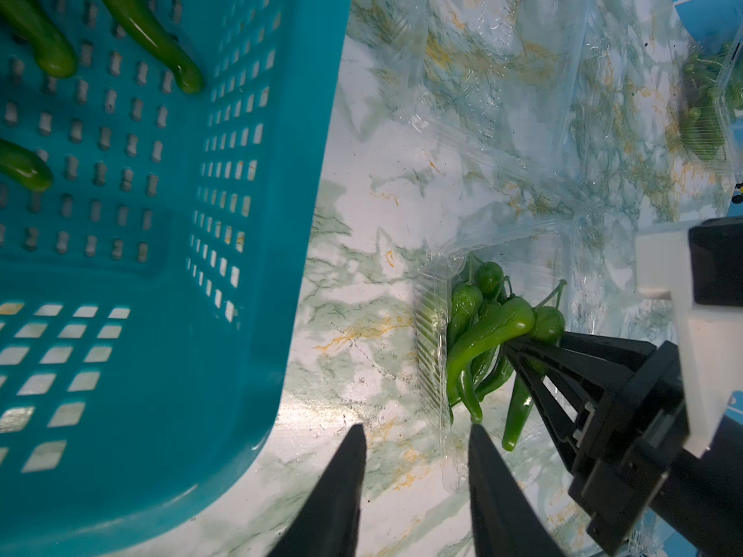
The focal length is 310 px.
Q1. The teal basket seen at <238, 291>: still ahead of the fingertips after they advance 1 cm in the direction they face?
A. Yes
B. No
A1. A.

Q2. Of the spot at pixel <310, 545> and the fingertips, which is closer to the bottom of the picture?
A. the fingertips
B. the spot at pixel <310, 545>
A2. B.

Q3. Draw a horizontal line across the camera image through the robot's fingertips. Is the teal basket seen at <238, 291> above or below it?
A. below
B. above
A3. B.

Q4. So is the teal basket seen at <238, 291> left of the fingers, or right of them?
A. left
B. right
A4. A.

